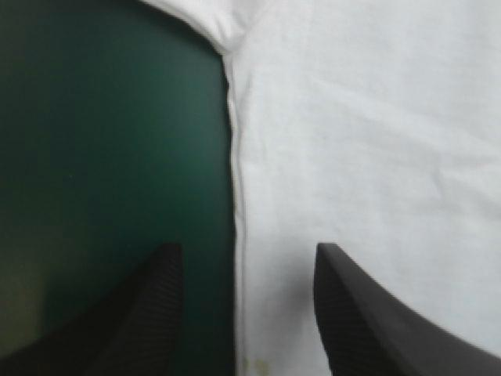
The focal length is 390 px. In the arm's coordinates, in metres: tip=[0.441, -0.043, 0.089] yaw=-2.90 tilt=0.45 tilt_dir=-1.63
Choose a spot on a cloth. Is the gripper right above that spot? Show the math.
Cloth: pixel (368, 141)
Where the gripper would land: (249, 267)
Error right in the picture ~ 0.042 m
Error up in the picture ~ 0.040 m
Picture right, in the arm's axes = (cos(yaw), sin(yaw)) = (cos(-2.90), sin(-2.90)) = (-0.971, -0.239)
Picture up, in the arm's axes = (-sin(yaw), cos(yaw)) = (0.239, -0.971)
Move = error right * picture right + error up * picture up = 0.042 * (-0.971, -0.239) + 0.040 * (0.239, -0.971) = (-0.031, -0.049) m
New position = tip + move = (0.441, -0.043) + (-0.031, -0.049) = (0.410, -0.092) m
Length of the move = sqrt((-0.031)**2 + (-0.049)**2) = 0.058 m
Lined up (within 0.02 m)? 0.058 >= 0.02, so no
